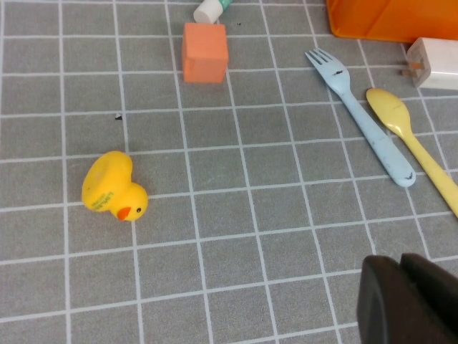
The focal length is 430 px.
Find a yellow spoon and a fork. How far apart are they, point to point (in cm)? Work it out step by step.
Yellow spoon: at (391, 111), depth ≈ 41.9 cm
Fork: at (334, 73), depth ≈ 42.5 cm
Gap across the image ≈ 6.6 cm
Depth gap = 42.5 - 41.9 = 0.6 cm
Straight-line distance = √(gap across the image² + depth gap²) = √(6.6² + 0.6²) = 6.6 cm
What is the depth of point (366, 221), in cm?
38.1
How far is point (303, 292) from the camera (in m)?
0.347
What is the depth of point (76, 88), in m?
0.382
